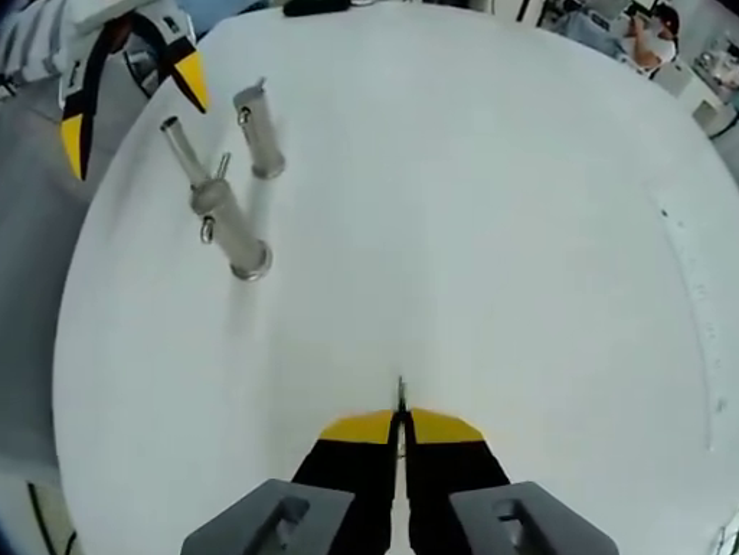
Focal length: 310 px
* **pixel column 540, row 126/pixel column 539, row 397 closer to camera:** Pixel column 539, row 397.
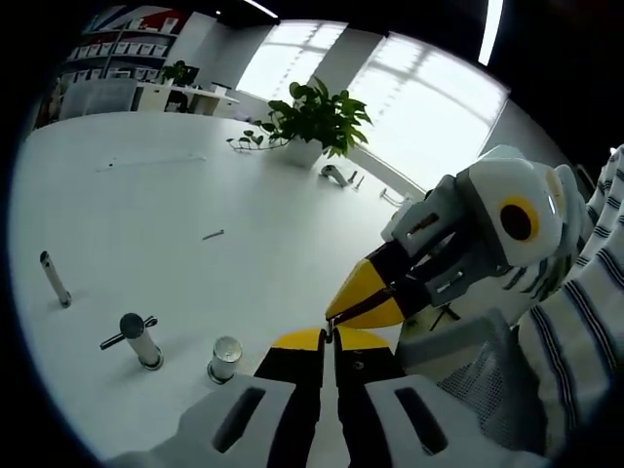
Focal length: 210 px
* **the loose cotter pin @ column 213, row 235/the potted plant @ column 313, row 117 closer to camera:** The loose cotter pin.
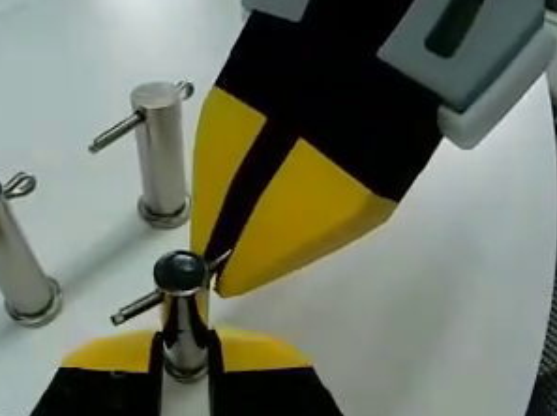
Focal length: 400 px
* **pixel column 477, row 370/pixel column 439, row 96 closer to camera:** Pixel column 439, row 96.
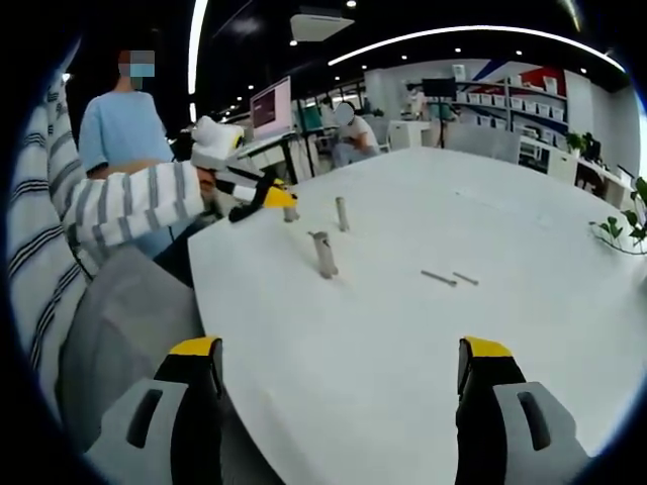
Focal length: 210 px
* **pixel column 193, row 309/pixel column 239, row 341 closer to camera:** Pixel column 239, row 341.
